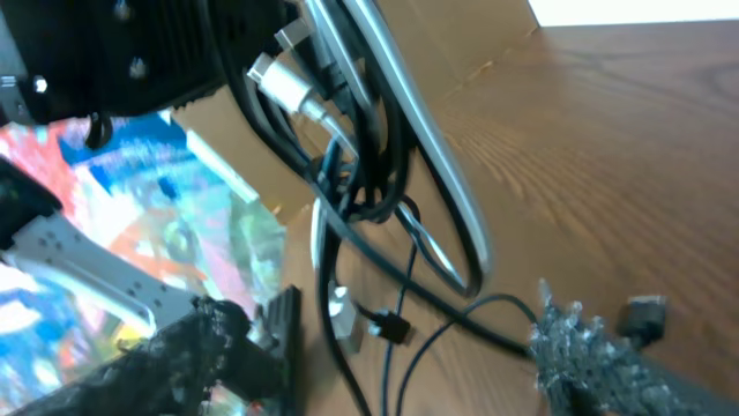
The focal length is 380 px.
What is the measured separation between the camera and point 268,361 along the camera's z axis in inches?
19.18

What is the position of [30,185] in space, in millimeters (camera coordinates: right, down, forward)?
(-361, -22, 399)

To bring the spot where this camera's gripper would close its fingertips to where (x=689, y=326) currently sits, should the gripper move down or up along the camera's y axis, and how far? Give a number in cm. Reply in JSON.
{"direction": "down", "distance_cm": 5.2}

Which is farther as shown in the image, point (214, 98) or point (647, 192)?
point (214, 98)

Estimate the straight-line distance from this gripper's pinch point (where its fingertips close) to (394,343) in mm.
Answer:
368

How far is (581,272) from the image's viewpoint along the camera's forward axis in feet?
1.163

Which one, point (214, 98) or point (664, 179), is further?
point (214, 98)

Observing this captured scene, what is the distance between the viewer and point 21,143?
87.1cm

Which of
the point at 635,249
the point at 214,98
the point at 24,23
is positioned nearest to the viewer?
the point at 24,23

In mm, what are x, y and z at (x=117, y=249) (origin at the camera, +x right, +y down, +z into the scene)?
(-670, 116, 1001)

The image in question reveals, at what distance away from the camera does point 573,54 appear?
0.674 m

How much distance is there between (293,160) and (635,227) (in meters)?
0.342

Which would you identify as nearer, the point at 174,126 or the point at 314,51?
the point at 314,51

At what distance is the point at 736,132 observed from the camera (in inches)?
14.04

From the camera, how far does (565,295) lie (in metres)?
0.347

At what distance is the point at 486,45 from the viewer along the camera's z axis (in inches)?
35.07

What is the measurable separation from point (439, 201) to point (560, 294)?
0.919 feet

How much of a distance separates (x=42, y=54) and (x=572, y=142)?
539mm

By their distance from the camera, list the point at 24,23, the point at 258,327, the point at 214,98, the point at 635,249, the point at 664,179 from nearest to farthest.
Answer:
1. the point at 24,23
2. the point at 635,249
3. the point at 664,179
4. the point at 258,327
5. the point at 214,98

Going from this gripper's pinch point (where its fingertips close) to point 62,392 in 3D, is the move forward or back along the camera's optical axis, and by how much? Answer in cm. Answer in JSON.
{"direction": "back", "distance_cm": 3.1}

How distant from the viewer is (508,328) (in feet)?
1.181

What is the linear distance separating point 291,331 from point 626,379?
1.841ft

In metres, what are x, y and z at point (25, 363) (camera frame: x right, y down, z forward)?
(-1.015, 0.471, 1.110)

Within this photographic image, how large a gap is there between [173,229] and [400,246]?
2.322 feet

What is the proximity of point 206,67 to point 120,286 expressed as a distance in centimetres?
35.9

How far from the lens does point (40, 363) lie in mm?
1115

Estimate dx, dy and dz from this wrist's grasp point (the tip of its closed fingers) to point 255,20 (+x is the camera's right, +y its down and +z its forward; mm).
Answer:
(-42, -106, 49)
